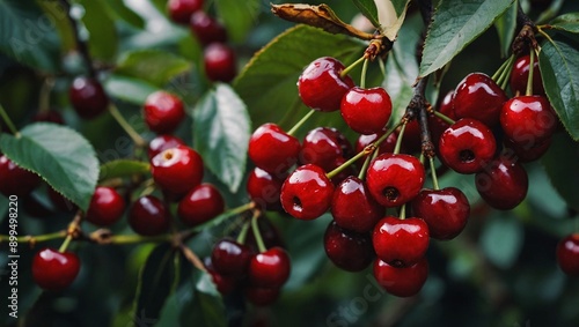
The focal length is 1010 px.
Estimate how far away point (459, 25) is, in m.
0.370
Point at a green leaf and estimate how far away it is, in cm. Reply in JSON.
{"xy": [222, 134], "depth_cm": 45.7}
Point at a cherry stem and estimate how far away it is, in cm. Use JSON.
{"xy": [126, 126], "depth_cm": 52.7}
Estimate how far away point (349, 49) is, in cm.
42.9
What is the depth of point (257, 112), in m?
0.458
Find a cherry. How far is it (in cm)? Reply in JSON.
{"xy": [395, 179], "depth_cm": 36.4}
